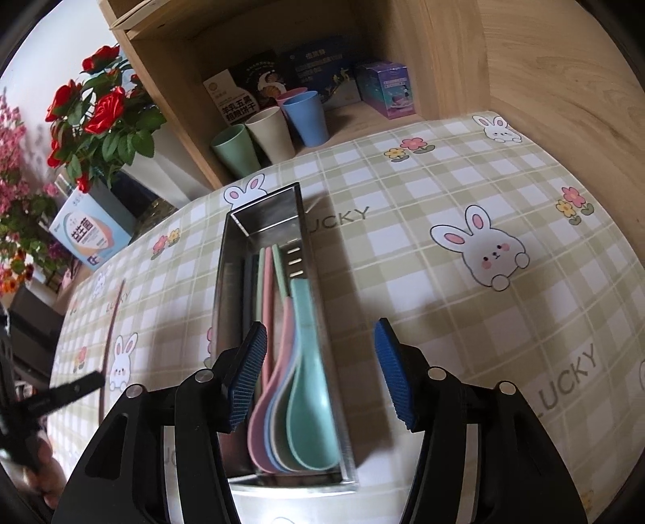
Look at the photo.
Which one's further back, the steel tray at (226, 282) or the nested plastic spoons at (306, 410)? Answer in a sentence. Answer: Of the steel tray at (226, 282) and the nested plastic spoons at (306, 410), the more remote from the camera is the steel tray.
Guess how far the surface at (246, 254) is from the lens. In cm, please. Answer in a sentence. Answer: The estimated depth of the surface at (246, 254) from the camera is 28.3 cm.
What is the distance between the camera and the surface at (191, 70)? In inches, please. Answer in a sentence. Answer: Along the camera's viewing axis, the surface at (191, 70) is 13.8 in out.
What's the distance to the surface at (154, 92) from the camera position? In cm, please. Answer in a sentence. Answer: The camera is separated from the surface at (154, 92) by 23.8 cm.
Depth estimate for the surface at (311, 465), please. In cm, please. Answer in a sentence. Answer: From the viewpoint of this photo, the surface at (311, 465) is 11.5 cm away.
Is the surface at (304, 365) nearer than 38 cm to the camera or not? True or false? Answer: True.
